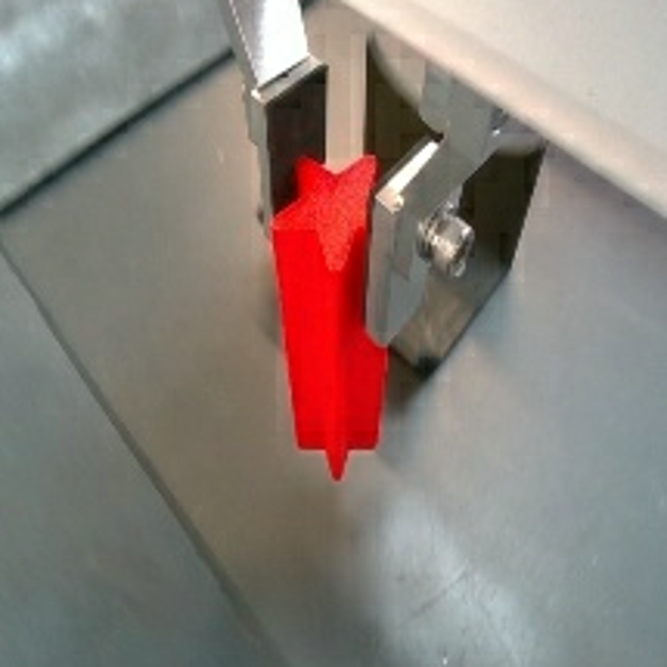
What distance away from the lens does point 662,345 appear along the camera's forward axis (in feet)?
0.93

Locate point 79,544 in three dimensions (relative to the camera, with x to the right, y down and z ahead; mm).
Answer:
(-105, 65, 192)

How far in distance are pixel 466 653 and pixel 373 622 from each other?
4.2 centimetres

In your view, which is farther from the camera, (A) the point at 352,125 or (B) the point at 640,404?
(A) the point at 352,125

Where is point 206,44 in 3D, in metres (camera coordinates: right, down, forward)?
(-0.111, -0.189, 0.424)

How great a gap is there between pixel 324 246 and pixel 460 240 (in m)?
0.04

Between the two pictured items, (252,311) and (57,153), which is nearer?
(252,311)

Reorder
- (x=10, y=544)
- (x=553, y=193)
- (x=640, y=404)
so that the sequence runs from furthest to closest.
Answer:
(x=553, y=193) > (x=640, y=404) > (x=10, y=544)

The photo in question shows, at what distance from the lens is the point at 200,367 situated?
28.6cm

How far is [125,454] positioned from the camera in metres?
0.24

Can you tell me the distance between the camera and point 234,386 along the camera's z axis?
27.9 cm

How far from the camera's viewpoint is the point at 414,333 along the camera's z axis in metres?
0.28

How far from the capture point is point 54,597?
0.17 metres

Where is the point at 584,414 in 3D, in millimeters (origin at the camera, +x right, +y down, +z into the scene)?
(136, 33, 265)

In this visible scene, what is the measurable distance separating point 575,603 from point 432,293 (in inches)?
5.66

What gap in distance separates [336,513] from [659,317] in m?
0.21

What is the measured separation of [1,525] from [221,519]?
97 millimetres

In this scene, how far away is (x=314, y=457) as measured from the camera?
0.845 feet

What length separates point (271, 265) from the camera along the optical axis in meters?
0.32

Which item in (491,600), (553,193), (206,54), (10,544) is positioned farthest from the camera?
(206,54)

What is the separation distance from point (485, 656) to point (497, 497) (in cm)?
5.8

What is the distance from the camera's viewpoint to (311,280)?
0.14 meters

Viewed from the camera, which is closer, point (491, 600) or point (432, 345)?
point (491, 600)
